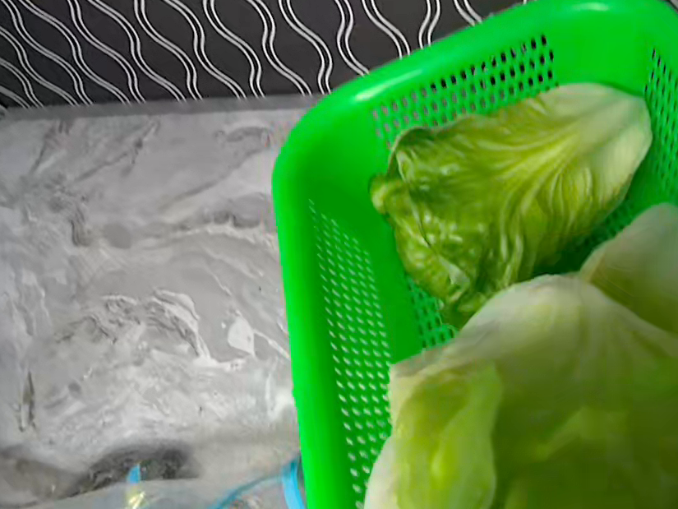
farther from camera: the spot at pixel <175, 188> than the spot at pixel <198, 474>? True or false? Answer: true
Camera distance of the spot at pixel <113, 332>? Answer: around 0.509 m
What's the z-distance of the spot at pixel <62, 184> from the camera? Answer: around 0.658 m
